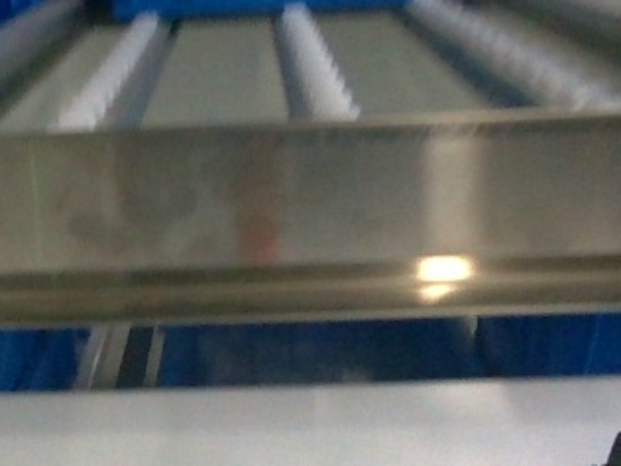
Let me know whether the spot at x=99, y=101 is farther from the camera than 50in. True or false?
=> False.
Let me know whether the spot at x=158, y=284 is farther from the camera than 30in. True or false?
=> False.
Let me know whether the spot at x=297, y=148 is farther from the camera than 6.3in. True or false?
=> True.
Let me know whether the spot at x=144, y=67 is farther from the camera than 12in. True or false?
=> True.
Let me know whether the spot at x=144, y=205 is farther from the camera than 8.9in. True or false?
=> True.
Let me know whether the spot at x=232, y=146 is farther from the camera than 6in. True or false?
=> True.
